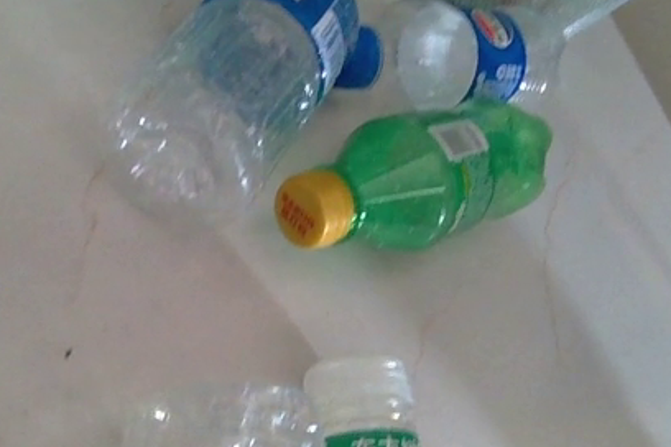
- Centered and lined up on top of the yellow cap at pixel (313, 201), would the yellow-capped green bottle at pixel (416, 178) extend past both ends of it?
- yes
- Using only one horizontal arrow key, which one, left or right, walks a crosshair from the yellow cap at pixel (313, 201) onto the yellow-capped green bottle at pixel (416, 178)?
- right
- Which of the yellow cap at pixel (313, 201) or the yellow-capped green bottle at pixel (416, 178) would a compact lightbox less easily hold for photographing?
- the yellow-capped green bottle
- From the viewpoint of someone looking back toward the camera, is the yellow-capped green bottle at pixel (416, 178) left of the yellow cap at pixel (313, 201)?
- yes
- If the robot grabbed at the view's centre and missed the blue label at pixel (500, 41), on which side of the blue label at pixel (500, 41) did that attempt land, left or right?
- left
